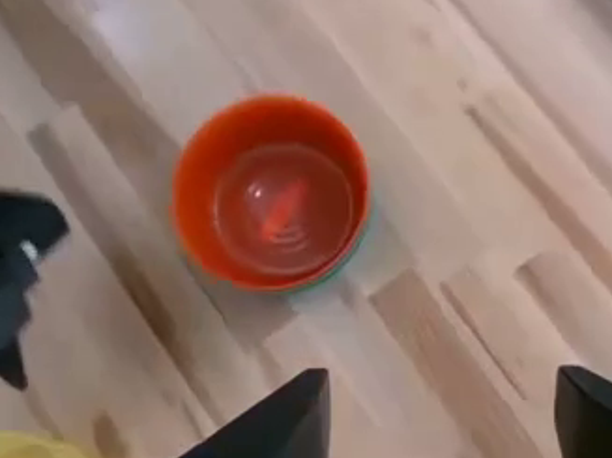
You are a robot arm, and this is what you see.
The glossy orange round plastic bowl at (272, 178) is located thirty-four centimetres from the end effector's fingertips.
